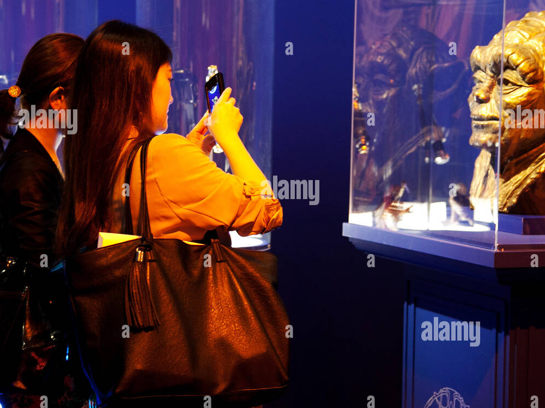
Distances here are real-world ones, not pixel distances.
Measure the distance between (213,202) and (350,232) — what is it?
50.1 inches

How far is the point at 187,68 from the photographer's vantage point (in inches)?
110

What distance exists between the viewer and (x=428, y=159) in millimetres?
2387

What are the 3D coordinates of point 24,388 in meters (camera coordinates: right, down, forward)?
(-0.55, 0.41, 1.53)

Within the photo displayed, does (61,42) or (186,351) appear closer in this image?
(186,351)

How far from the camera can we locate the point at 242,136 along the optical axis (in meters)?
2.90

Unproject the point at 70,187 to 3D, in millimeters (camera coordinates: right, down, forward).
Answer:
(-428, -34, 1475)

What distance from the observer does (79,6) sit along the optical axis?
287cm

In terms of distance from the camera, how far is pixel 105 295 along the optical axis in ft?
4.32

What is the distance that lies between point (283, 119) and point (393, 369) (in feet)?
4.76

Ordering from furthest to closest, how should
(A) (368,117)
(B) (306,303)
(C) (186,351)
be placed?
(B) (306,303)
(A) (368,117)
(C) (186,351)

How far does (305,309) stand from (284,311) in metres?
2.16

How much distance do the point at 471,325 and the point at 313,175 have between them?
154 centimetres

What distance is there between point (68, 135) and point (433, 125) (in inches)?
50.9

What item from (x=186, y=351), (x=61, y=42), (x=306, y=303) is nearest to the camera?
(x=186, y=351)

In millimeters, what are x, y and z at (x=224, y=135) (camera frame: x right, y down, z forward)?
(-106, -150, 1524)

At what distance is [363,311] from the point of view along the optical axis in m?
3.60

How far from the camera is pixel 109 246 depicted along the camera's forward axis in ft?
4.34

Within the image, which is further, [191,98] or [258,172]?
[191,98]

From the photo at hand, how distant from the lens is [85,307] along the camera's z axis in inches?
51.9

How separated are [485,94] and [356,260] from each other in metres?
1.64

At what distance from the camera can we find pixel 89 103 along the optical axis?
1485mm

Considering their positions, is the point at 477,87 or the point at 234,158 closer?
the point at 234,158
